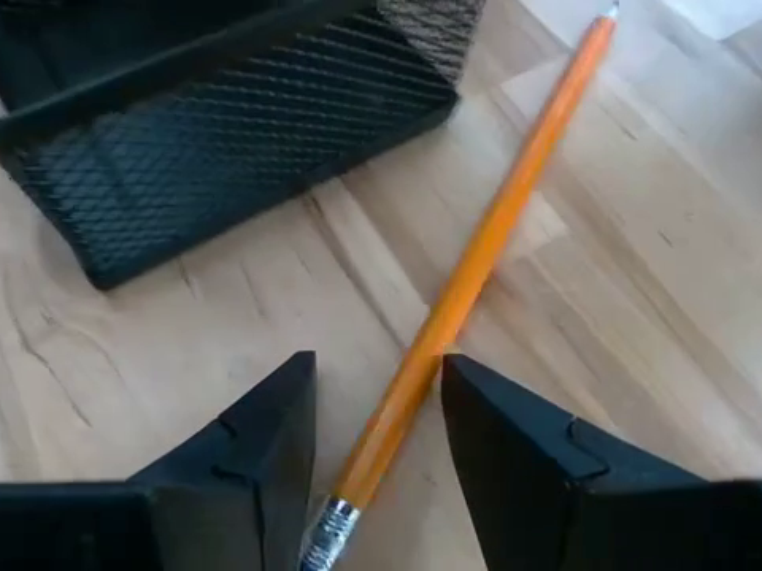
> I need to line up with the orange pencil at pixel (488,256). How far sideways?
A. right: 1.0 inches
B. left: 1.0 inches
A.
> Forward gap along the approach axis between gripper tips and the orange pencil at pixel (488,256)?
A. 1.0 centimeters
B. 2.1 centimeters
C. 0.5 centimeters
B.
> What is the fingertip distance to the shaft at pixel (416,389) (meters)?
0.007 meters
